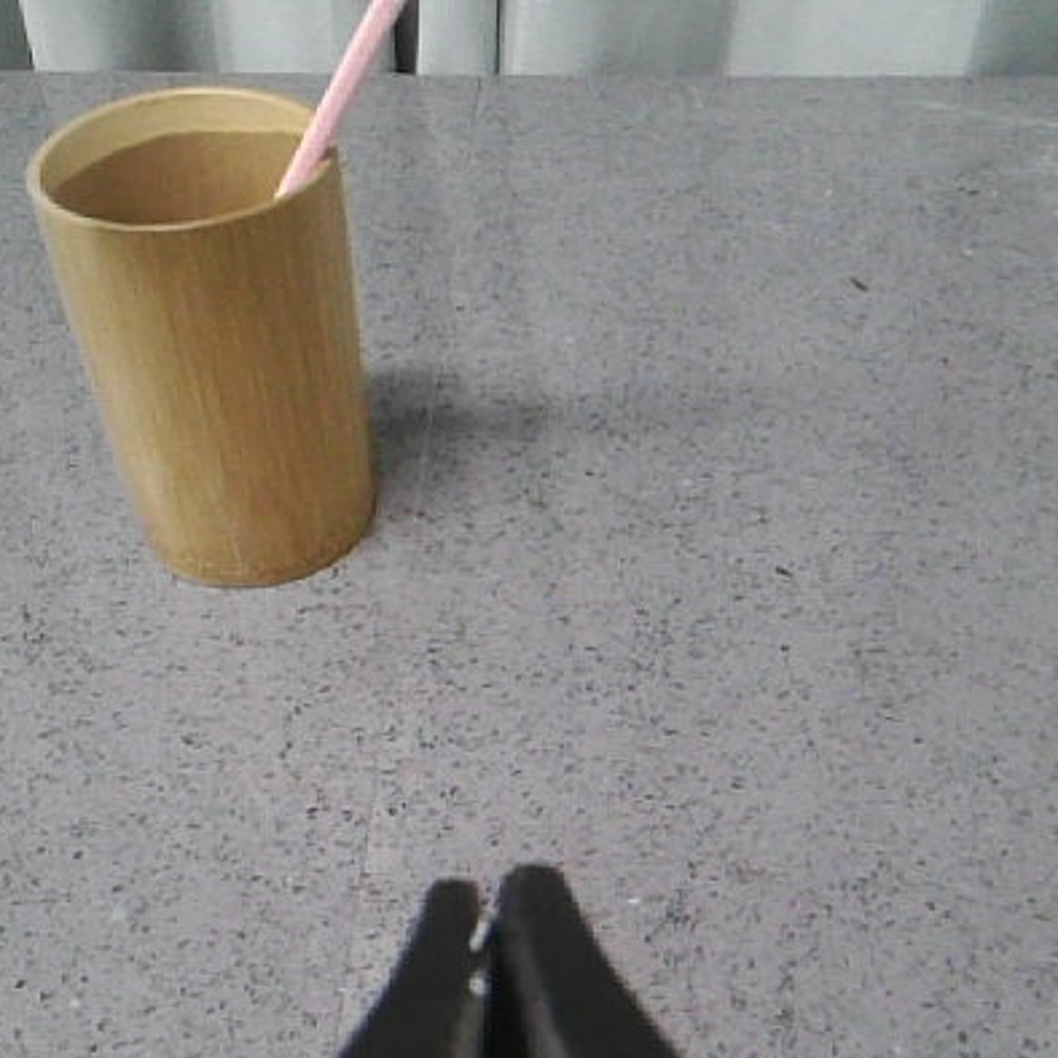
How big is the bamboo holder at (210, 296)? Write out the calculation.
Real size ~ 14.7 cm
Edges: (159, 92), (301, 576)
Size in pixels = sqrt((301 - 159)**2 + (576 - 92)**2) = 504 px
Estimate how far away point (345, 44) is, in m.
0.673
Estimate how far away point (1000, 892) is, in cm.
34.3
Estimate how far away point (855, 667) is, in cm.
39.8
